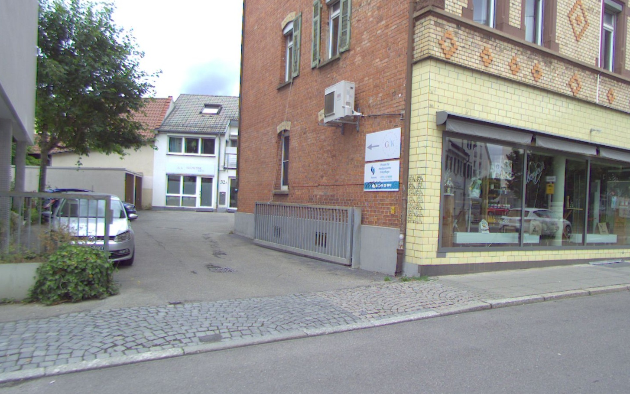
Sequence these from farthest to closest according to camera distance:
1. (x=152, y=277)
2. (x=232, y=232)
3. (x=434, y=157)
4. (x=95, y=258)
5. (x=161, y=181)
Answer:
(x=161, y=181) > (x=232, y=232) > (x=434, y=157) > (x=152, y=277) > (x=95, y=258)

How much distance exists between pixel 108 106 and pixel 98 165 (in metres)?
7.00

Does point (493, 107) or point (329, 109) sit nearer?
point (493, 107)

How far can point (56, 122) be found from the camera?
1820 centimetres

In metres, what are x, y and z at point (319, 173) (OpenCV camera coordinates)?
(0.13, -0.61, 11.38)

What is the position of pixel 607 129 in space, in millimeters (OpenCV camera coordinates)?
(7737, -1722, 11376)

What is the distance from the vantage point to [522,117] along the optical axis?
9582mm

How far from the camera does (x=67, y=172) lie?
2321 cm

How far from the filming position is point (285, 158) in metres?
13.4

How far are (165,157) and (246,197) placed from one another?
16.0m

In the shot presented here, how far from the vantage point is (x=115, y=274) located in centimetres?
775

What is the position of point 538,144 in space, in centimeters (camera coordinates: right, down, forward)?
(514, -117, 988)

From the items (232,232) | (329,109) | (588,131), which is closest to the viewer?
(329,109)

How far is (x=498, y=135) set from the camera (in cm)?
886

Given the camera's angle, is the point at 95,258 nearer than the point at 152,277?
Yes

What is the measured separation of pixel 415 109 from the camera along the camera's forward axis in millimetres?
8301

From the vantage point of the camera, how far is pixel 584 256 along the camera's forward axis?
10983 millimetres

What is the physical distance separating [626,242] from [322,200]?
8.75 meters

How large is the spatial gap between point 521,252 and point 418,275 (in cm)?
330

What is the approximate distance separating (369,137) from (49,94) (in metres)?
14.4

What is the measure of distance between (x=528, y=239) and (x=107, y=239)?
9.42m

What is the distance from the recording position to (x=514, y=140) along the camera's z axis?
952 cm

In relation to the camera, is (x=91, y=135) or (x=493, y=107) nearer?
(x=493, y=107)
